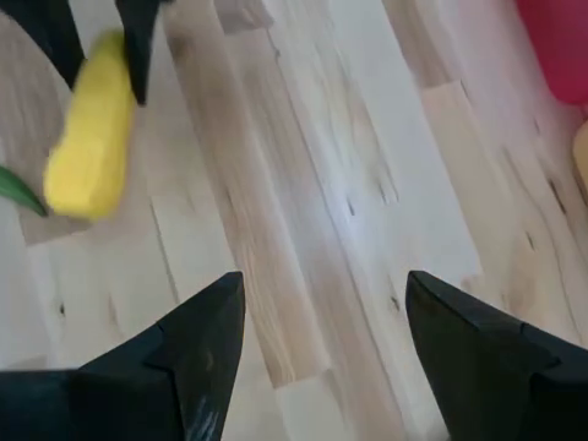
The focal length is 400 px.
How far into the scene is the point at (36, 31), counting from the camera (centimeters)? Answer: 21.0 cm
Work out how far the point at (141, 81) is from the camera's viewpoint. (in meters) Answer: 0.243 m
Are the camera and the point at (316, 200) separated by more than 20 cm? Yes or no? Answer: yes
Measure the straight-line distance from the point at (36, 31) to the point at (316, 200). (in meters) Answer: 0.197 m
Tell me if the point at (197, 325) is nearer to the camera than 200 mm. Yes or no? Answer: yes
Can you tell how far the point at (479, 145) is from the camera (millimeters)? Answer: 314 mm
